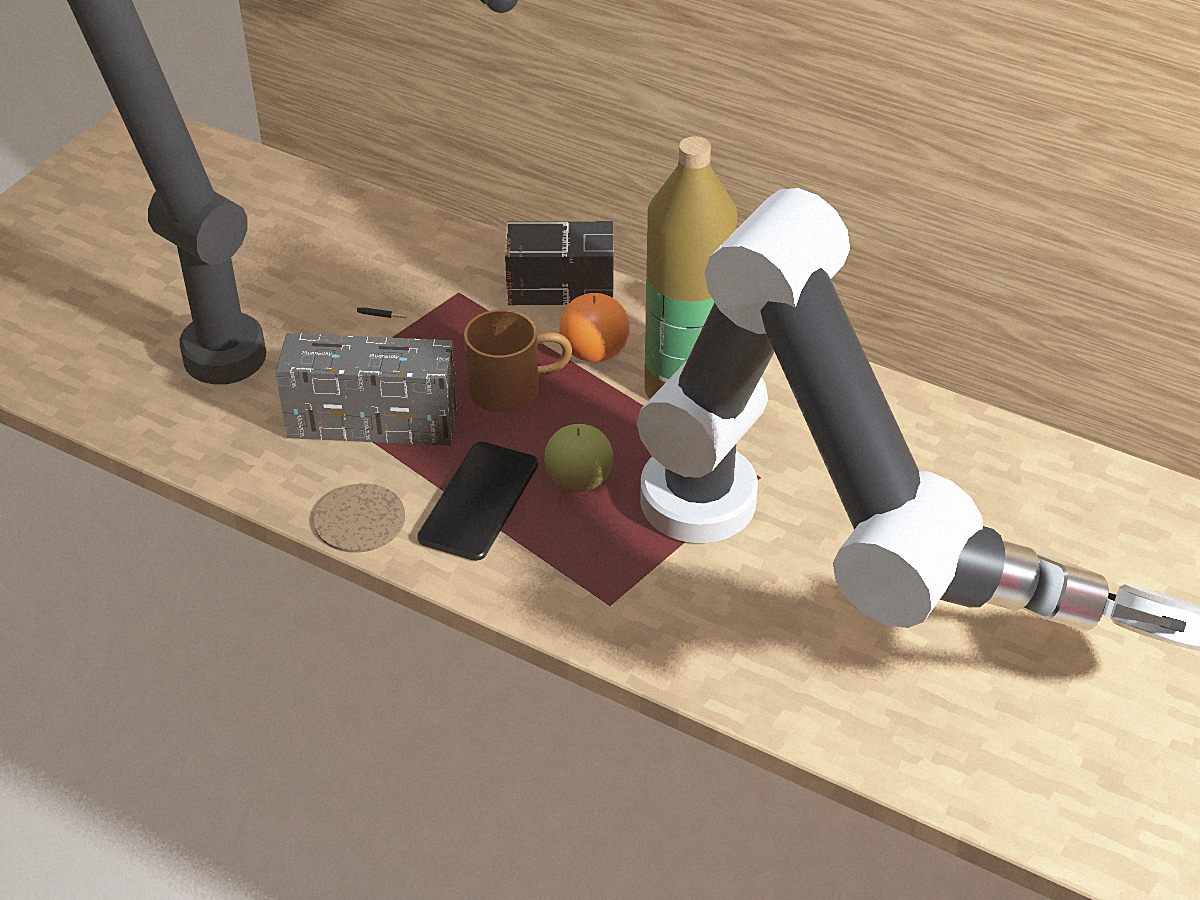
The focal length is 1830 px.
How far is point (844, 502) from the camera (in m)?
1.506
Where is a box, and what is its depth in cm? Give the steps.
Location: (558, 261)
Endpoints: (505, 263), (612, 263)
Apparent size = 612 - 505 = 107 px
True size ~ 11.7 cm
Distance from the camera = focal length * true size / apparent size = 1830 * 11.7 / 107 = 200.1 cm
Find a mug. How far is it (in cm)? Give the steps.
Location: (516, 363)
Endpoints: (483, 407), (530, 319)
Apparent size = sqrt((530 - 483)**2 + (407 - 319)**2) = 100 px
True size ~ 10.5 cm
Distance from the camera = focal length * true size / apparent size = 1830 * 10.5 / 100 = 192.2 cm
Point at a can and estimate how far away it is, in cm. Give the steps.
Location: (1160, 609)
Endpoints: (1153, 638), (1166, 594)
Apparent size = sqrt((1166 - 1153)**2 + (638 - 594)**2) = 46 px
True size ~ 3.9 cm
Distance from the camera = focal length * true size / apparent size = 1830 * 3.9 / 46 = 155.2 cm
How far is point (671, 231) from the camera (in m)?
1.768
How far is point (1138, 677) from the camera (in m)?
1.679
